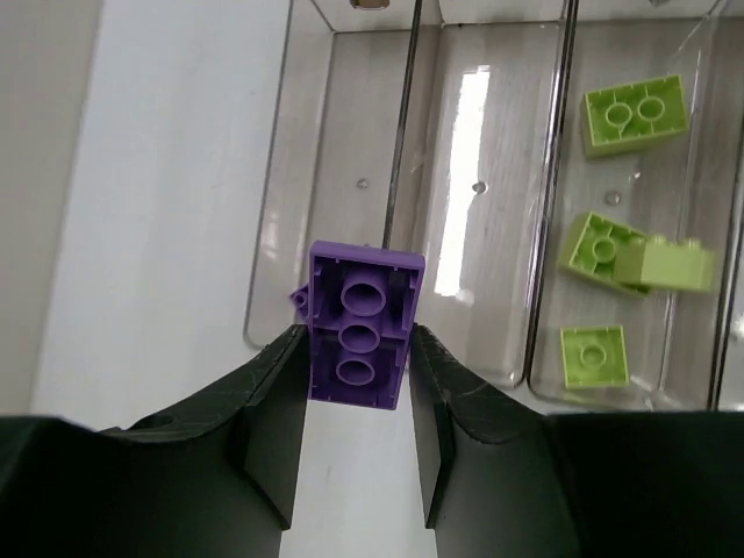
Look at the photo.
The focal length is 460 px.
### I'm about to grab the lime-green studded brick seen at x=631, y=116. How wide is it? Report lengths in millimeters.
35 mm

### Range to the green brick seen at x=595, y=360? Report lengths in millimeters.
244 mm

